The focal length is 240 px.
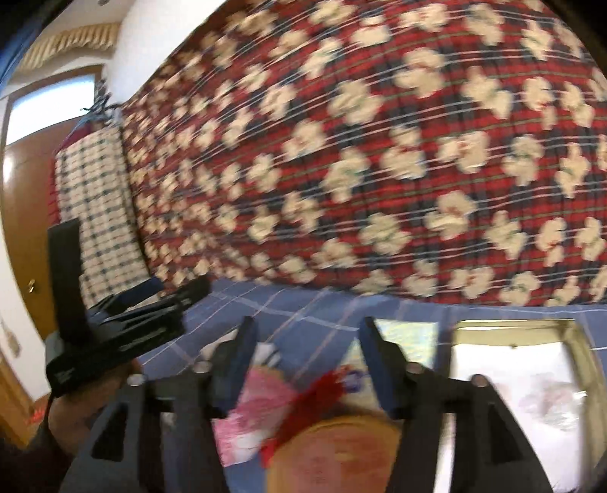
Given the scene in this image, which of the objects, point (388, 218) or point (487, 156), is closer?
point (487, 156)

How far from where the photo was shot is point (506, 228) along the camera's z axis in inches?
9.65

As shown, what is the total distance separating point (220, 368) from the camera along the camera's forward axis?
7.2 cm

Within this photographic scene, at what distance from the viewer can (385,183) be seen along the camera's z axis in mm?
315

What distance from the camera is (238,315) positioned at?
1.464 feet

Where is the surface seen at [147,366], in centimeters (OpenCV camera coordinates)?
(-28.8, 21.4, 31.8)

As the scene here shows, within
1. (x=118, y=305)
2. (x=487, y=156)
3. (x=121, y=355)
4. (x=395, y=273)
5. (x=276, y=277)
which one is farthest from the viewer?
(x=276, y=277)

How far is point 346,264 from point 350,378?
0.236 metres

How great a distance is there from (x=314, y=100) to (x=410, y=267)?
30.5 cm

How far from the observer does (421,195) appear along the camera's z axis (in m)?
0.296

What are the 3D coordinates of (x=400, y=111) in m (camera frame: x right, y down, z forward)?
(0.128, -0.184, 0.258)

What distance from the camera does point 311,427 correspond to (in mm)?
150

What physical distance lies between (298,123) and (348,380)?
360 mm

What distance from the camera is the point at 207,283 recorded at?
19.3 centimetres

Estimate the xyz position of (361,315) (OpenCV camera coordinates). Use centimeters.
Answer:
(9.5, 11.3, 36.8)

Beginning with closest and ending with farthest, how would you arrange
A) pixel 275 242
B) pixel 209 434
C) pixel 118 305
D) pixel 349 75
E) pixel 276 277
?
pixel 209 434, pixel 118 305, pixel 349 75, pixel 275 242, pixel 276 277

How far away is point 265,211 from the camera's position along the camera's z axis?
44.7 centimetres

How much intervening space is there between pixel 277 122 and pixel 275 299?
0.344 metres

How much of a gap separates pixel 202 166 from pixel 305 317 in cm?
41.4

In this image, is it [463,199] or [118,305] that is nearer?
[118,305]

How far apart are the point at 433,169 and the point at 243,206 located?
1.186 ft

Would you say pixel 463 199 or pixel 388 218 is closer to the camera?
pixel 463 199

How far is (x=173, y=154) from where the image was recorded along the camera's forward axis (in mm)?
556
